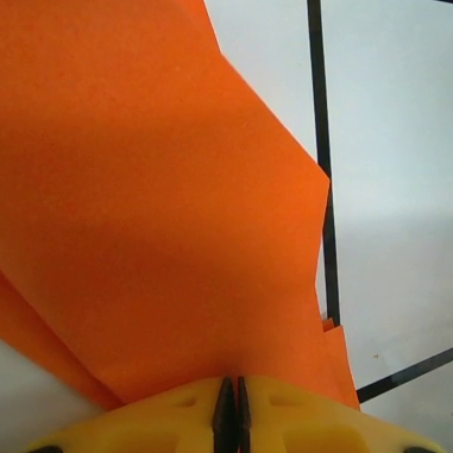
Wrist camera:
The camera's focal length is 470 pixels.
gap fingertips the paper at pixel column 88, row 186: 51 mm
